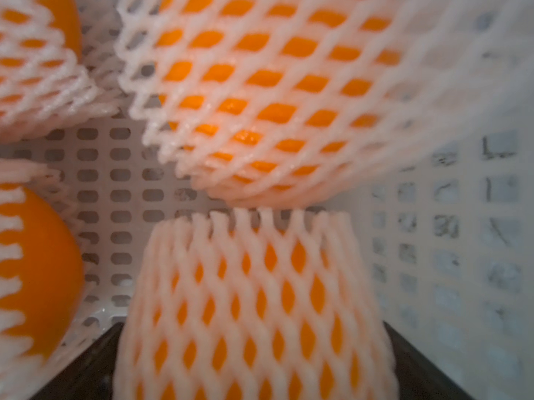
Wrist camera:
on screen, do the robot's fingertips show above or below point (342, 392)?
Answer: Above.
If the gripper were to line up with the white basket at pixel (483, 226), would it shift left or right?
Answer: Right.
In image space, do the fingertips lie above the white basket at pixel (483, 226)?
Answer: No.
